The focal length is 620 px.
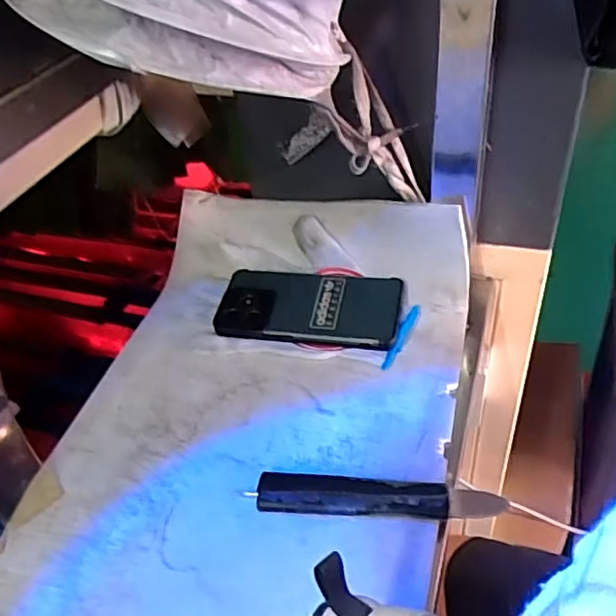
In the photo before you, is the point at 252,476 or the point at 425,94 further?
the point at 425,94

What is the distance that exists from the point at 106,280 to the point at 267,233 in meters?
0.223

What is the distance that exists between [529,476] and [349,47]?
2.418 ft

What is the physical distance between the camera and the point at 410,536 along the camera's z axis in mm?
416

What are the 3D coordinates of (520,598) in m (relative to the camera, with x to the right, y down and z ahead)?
(0.196, 0.269, 0.576)

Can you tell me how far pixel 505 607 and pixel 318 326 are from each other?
1.016 ft

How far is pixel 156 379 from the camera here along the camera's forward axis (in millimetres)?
534

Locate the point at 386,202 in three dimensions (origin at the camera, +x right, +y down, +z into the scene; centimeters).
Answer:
(7.2, -9.7, 57.2)

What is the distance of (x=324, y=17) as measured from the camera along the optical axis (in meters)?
0.372

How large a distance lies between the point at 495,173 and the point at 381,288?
0.142 m

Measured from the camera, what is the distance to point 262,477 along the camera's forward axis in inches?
17.55

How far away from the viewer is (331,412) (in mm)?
497

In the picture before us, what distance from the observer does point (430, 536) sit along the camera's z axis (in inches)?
16.41

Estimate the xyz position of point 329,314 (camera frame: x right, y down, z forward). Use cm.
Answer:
(1.9, 0.6, 55.3)

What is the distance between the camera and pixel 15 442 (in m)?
0.477

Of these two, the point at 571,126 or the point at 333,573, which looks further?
the point at 571,126

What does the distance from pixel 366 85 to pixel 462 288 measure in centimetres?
20.5

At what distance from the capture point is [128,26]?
0.330 meters

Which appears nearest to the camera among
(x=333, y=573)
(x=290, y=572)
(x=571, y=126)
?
(x=333, y=573)

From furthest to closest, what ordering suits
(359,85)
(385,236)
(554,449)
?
(554,449), (385,236), (359,85)

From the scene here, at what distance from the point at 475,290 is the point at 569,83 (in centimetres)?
21.3

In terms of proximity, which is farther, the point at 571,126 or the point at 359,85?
the point at 571,126

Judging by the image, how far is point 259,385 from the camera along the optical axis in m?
0.523
